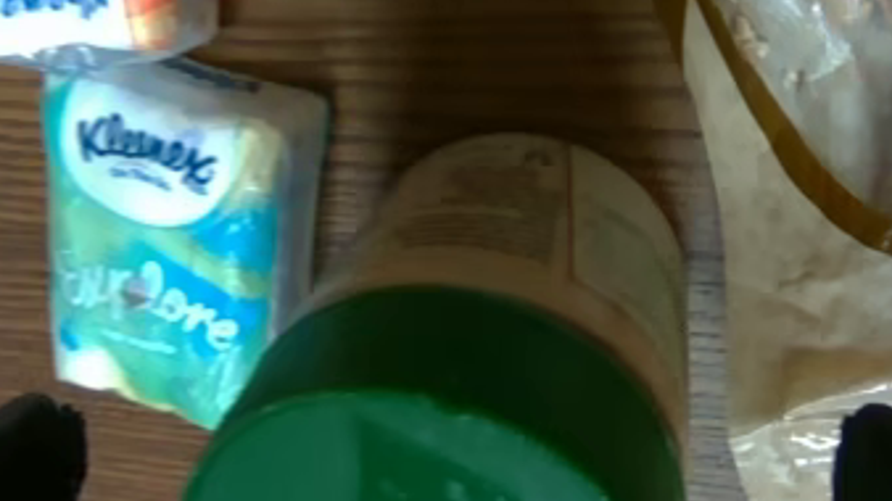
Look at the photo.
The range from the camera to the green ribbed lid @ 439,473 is 3.8 in.
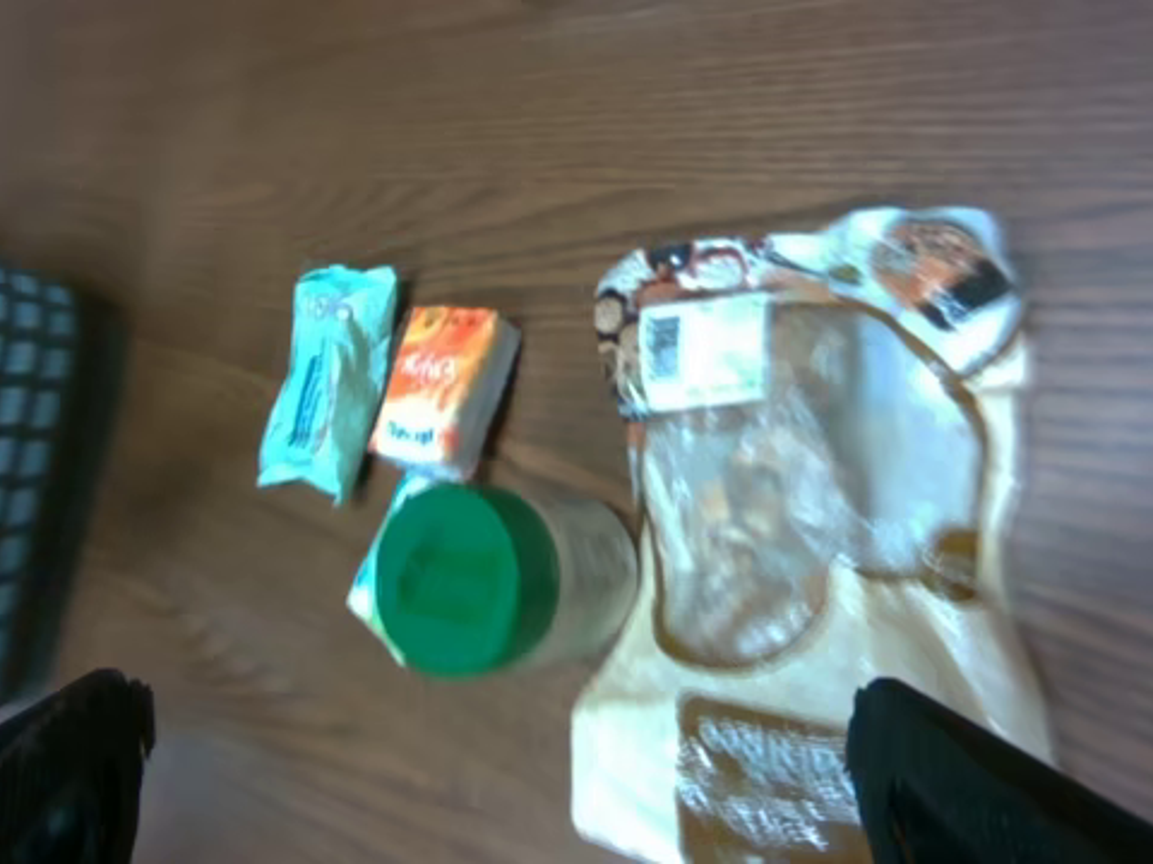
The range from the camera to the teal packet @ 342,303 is 16.0 in.
